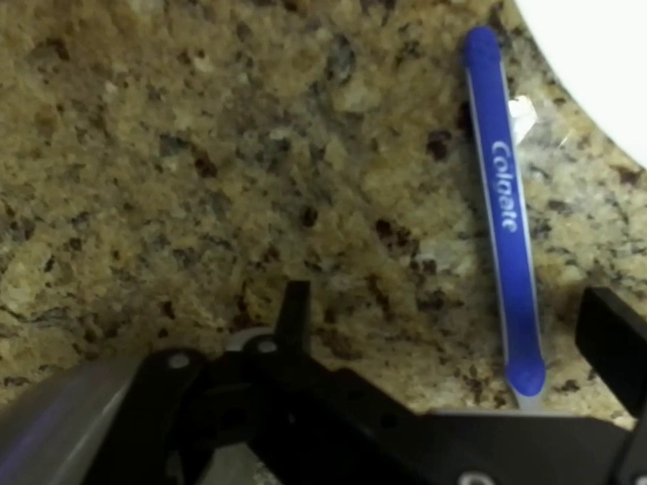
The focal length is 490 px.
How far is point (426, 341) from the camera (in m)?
0.166
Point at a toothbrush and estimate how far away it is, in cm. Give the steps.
Location: (507, 203)
Edge pixels: (488, 220), (526, 215)
Apparent span = sqrt((526 - 488)**2 + (220 - 215)**2) = 38 px
Actual span ~ 1.0 cm
Depth = focal length * actual span / apparent span = 490 * 1.0 / 38 = 12.9 cm
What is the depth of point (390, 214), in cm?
15.2
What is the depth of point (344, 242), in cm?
15.7
